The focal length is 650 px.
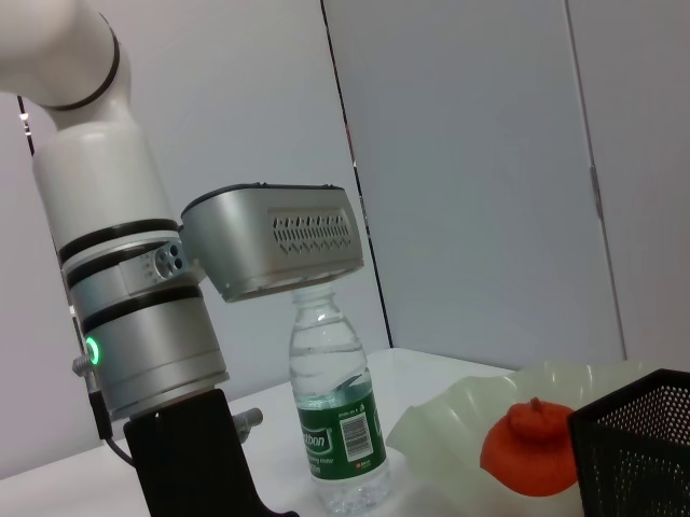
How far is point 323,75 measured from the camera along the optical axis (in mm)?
927

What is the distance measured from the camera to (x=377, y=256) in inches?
37.50

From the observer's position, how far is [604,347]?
628 millimetres

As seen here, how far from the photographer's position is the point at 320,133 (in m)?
0.925

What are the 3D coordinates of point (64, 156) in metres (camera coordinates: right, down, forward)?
(-0.130, -0.047, 0.298)

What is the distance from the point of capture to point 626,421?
322 mm

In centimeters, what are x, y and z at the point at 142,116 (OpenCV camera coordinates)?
(-26.2, -17.9, 82.3)

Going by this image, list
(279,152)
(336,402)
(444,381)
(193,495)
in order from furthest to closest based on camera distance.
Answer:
(279,152), (444,381), (336,402), (193,495)

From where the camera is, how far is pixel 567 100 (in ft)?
1.965

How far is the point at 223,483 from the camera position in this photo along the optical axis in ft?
0.934

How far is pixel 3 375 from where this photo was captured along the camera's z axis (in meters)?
0.760

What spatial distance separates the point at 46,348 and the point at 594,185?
2.080 ft

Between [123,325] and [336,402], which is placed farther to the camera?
[336,402]

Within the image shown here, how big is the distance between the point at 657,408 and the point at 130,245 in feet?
0.880

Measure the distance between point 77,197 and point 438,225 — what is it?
563 mm

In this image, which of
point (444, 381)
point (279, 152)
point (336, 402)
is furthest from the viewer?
point (279, 152)

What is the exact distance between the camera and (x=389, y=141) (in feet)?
2.813

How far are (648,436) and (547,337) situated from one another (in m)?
0.434

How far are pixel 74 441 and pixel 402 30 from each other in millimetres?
629

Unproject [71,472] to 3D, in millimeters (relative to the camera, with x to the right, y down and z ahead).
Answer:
(-300, 228, 705)

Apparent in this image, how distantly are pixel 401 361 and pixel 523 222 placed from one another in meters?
0.290

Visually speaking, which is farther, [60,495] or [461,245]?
[461,245]

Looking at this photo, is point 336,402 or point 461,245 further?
point 461,245
